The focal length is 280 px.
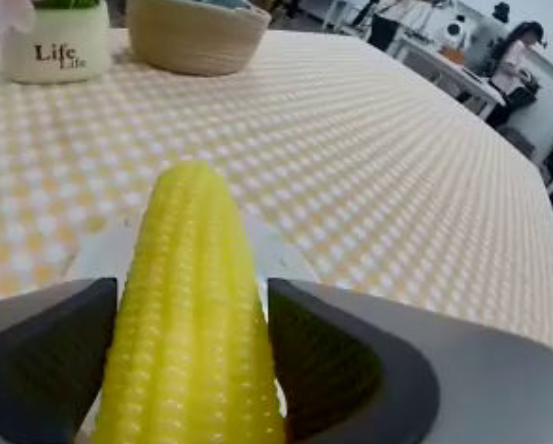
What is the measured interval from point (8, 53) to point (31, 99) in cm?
5.4

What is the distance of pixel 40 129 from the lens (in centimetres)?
17.1

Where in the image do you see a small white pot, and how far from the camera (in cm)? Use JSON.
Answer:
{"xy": [55, 50], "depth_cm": 17.5}

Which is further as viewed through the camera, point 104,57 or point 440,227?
point 440,227

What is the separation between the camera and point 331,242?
0.258 meters

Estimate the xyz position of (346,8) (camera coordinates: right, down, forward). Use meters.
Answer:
(1.350, -3.295, 3.875)

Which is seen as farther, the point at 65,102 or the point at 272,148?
the point at 272,148

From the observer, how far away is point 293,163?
0.980 feet

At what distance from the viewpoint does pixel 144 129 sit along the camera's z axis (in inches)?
8.98

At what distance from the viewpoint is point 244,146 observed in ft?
0.912

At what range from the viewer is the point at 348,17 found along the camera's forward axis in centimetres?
396.3

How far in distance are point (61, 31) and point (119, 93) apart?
88 mm

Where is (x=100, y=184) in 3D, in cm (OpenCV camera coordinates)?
(-12.4, -2.2, 17.9)

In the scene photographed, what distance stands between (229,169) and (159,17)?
0.194m

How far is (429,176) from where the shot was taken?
16.76 inches

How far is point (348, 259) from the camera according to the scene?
0.840 ft

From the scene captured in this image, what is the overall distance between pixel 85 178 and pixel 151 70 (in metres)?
0.192

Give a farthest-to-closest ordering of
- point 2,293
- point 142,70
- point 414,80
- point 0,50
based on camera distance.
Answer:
point 414,80 → point 142,70 → point 0,50 → point 2,293
